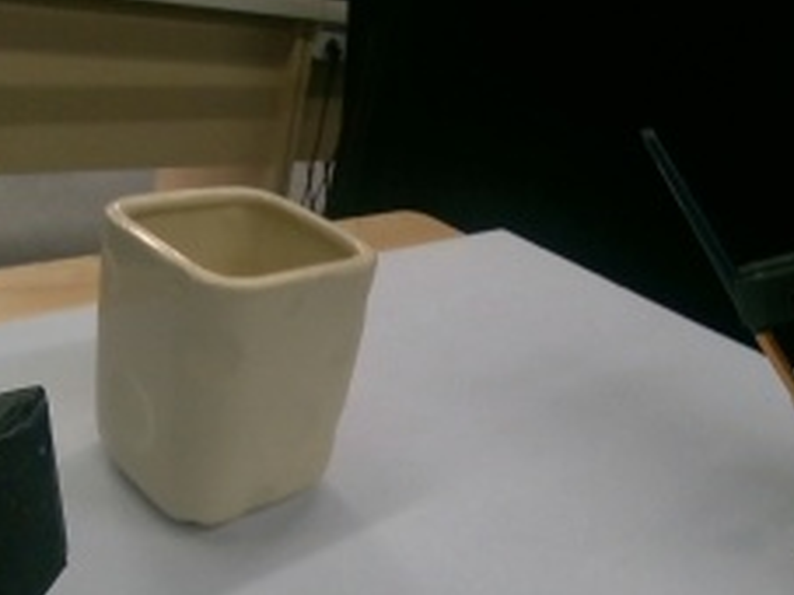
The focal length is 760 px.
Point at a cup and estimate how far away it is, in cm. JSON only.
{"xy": [246, 376], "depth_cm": 25.7}
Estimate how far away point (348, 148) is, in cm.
164.2
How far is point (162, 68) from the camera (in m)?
1.63
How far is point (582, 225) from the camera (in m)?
1.27
